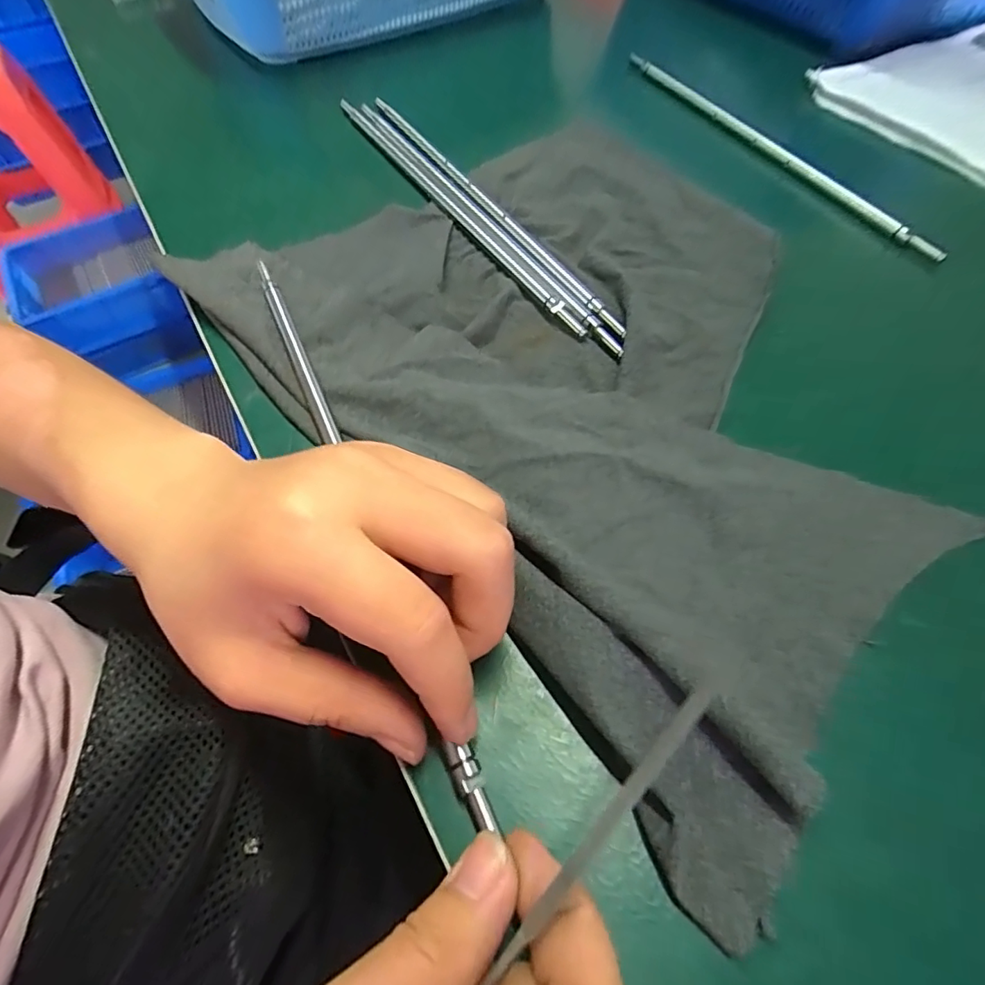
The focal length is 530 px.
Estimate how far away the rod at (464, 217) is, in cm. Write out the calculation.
Edges: (347, 102), (588, 333)
Physical size ≈ 19.1 cm
Apparent size = √((588 - 347)² + (333 - 102)²) = 334 px
Distance = focal length × physical size / apparent size = 530 × 19.1 / 334 = 30.3 cm
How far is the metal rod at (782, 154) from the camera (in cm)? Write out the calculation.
Edges: (629, 60), (942, 261)
Physical size ≈ 23.5 cm
Apparent size = √((942 - 629)² + (261 - 60)²) = 372 px
Distance = focal length × physical size / apparent size = 530 × 23.5 / 372 = 33.5 cm
